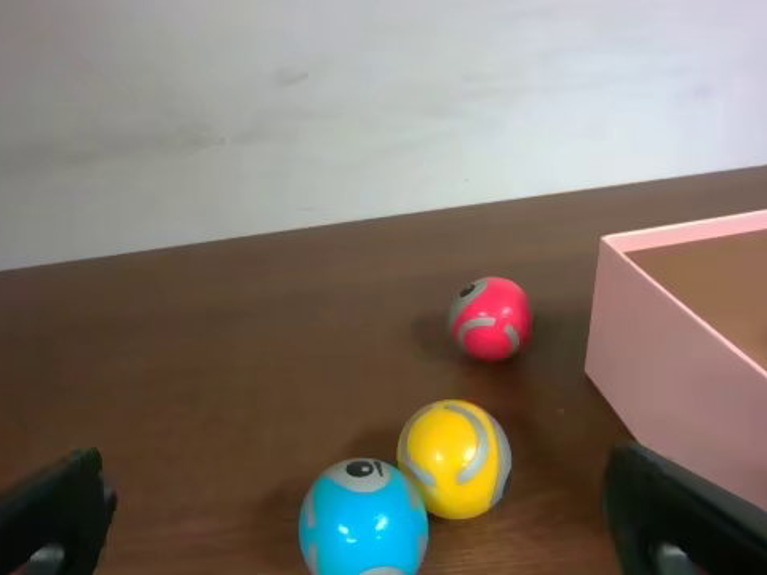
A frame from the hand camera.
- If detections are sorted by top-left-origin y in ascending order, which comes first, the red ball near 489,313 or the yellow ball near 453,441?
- The red ball.
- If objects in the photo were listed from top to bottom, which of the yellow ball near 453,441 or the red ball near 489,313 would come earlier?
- The red ball.
